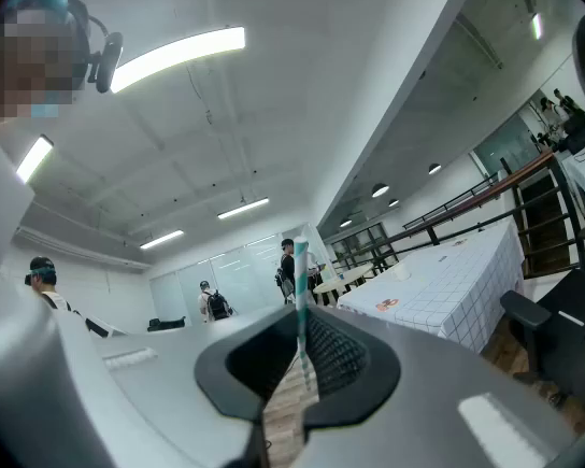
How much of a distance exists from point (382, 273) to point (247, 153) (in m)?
3.31

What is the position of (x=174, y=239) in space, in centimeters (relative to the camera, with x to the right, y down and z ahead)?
(-356.6, 19.0, 437.2)

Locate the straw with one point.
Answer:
(301, 305)

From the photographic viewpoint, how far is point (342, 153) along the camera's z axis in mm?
2283

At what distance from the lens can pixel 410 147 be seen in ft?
14.78

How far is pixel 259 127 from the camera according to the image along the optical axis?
2.71m

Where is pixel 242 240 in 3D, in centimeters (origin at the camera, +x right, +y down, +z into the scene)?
(-142.0, 18.7, 452.9)

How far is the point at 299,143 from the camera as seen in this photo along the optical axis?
3393mm

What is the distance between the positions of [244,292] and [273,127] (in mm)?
4034

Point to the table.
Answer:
(461,288)

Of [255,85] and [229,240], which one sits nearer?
[255,85]

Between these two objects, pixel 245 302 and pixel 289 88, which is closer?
pixel 289 88

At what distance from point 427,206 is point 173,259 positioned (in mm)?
9971

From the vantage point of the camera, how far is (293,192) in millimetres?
4952

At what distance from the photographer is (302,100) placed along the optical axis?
2408mm

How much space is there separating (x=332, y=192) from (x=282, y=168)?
5.378 feet

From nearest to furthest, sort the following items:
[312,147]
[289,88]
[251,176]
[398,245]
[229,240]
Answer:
1. [289,88]
2. [312,147]
3. [251,176]
4. [229,240]
5. [398,245]

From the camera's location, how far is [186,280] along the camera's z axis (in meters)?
4.20

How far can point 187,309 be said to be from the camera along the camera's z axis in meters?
4.00
